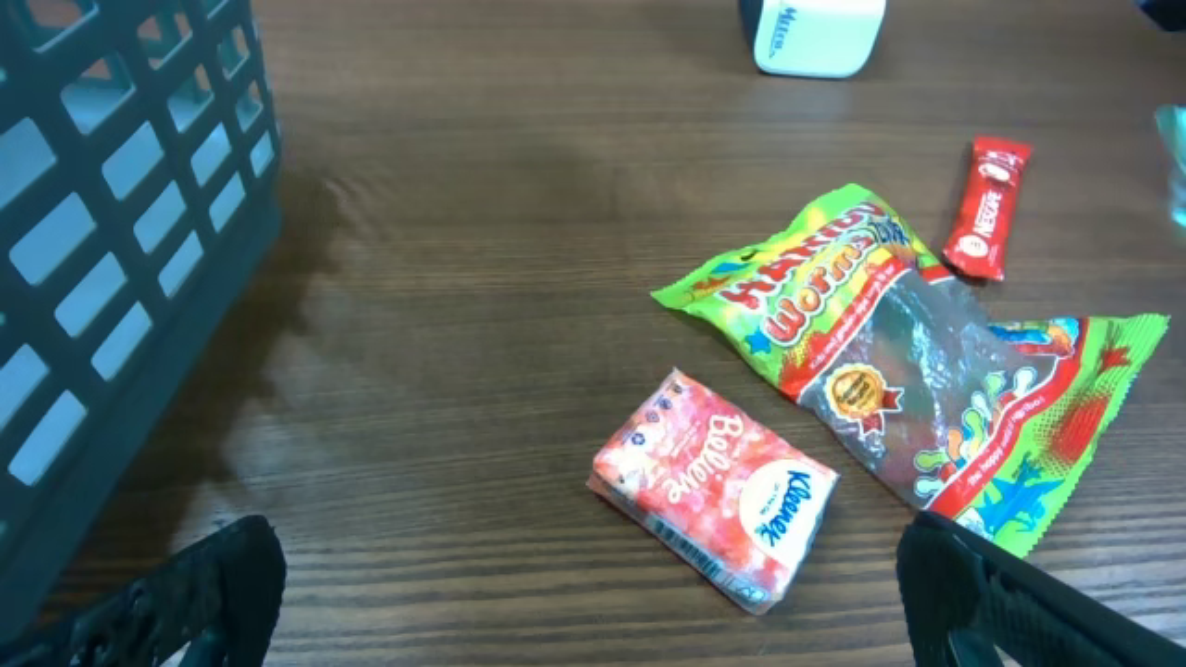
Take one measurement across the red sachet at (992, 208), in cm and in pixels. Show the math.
True size ≈ 2.9 cm
Edges: (962, 202), (1012, 213)
Size in the image = sqrt((1012 - 962)^2 + (213 - 202)^2) = 51 px
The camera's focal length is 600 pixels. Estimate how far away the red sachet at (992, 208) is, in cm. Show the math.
Distance = focal length * true size / size in the image = 600 * 2.9 / 51 = 34.1 cm
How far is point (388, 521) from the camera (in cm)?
21.5
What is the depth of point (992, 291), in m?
0.318
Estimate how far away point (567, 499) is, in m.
0.226
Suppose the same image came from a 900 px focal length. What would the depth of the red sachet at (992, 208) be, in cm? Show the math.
Distance = focal length * true size / size in the image = 900 * 2.9 / 51 = 51.2 cm
